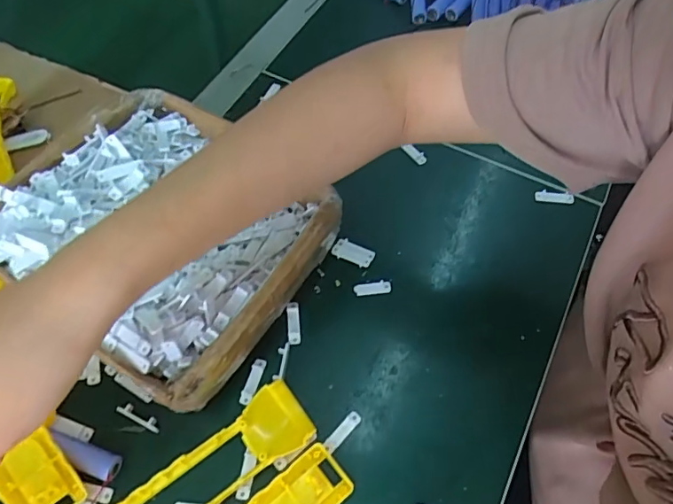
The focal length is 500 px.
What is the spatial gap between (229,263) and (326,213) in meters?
0.09

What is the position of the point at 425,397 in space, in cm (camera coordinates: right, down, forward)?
(7.1, 11.7, 39.9)

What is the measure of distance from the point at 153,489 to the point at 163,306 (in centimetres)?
13.1

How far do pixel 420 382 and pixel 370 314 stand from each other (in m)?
0.07

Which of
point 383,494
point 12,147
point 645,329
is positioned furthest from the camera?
point 12,147

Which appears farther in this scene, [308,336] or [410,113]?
[308,336]

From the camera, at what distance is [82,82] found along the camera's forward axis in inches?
22.74

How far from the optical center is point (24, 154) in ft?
1.73

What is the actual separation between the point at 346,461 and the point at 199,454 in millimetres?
108

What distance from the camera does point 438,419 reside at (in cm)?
39.0

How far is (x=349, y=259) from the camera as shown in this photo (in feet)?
1.50

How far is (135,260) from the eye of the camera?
22.6 cm

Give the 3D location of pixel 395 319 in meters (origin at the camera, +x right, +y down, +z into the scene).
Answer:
(0.052, 0.059, 0.433)

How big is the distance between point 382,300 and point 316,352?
7.4 centimetres

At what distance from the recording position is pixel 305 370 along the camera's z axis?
411 mm

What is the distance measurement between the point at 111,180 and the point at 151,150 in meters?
0.05

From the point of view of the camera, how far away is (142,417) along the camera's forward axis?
389mm

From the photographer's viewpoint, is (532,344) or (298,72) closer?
(532,344)

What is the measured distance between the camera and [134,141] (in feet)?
1.39

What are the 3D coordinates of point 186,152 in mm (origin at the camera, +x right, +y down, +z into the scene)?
(-133, -88, 450)

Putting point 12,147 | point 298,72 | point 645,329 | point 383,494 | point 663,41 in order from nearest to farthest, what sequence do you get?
point 663,41, point 645,329, point 383,494, point 12,147, point 298,72

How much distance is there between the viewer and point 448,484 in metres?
0.37

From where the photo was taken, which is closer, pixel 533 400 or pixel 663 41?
pixel 663 41
